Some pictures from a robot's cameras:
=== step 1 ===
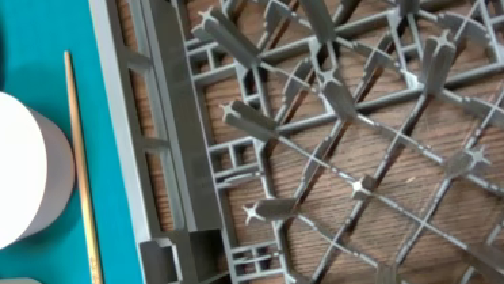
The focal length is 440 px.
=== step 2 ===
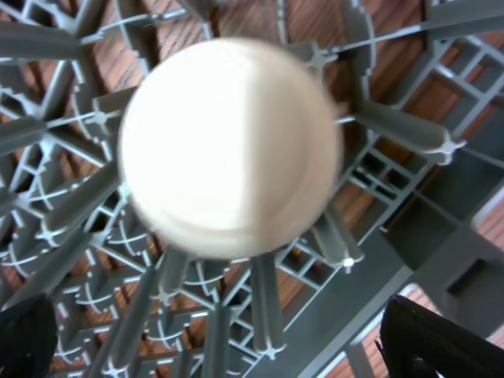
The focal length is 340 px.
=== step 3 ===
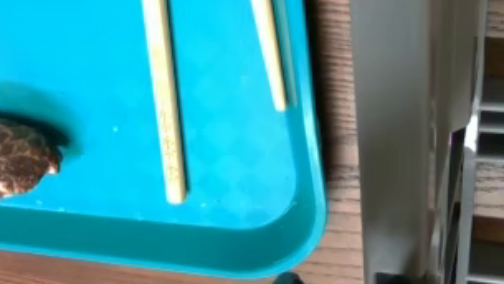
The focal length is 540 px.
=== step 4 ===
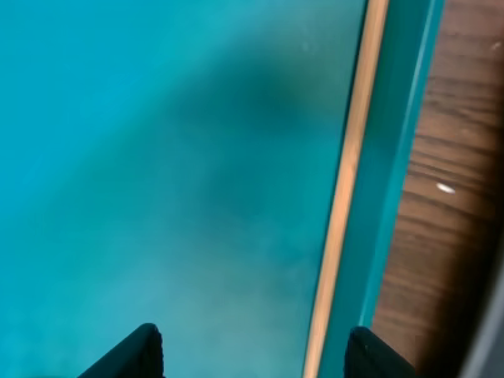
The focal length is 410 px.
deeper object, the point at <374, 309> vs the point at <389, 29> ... The point at <374, 309>
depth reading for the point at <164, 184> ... 16.1cm
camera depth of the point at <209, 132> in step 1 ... 31.5cm
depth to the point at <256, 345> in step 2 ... 15.6cm
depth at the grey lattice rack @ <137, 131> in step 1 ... 23.6cm
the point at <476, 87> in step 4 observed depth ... 14.7cm
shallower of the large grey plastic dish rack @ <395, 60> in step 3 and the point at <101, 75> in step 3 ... The large grey plastic dish rack @ <395, 60> in step 3
